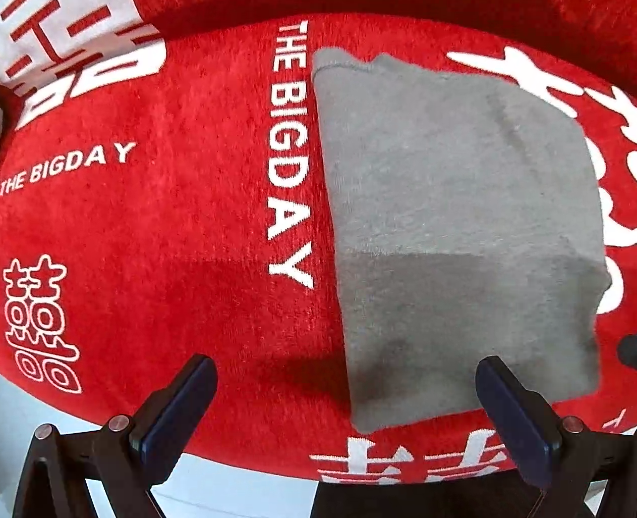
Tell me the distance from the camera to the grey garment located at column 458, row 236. approx. 18.0 centimetres
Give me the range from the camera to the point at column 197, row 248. approx. 26.0 centimetres
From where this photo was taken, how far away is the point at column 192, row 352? approx. 25.2 centimetres
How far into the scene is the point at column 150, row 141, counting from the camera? approx. 29.7 centimetres
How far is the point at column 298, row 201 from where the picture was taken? approx. 24.7 centimetres
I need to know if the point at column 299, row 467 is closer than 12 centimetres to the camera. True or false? false
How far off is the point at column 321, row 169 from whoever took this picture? approx. 24.7 centimetres
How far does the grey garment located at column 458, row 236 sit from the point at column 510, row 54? approx. 26.2 centimetres
